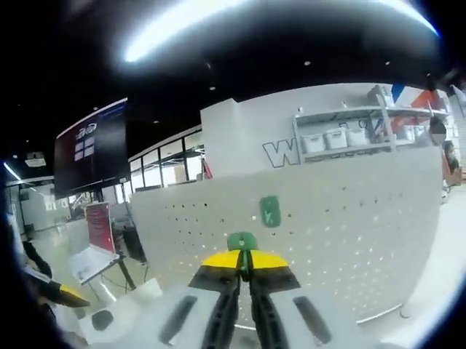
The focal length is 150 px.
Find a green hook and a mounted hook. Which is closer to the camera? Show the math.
Green hook: at (242, 242), depth ~ 12.3 cm
Mounted hook: at (271, 211), depth ~ 20.5 cm
Comparison: 12.3 < 20.5
Answer: green hook
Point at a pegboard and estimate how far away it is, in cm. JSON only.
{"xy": [349, 217], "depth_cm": 16.7}
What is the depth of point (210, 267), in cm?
7.7
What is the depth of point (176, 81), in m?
1.953
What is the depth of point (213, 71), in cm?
195.4
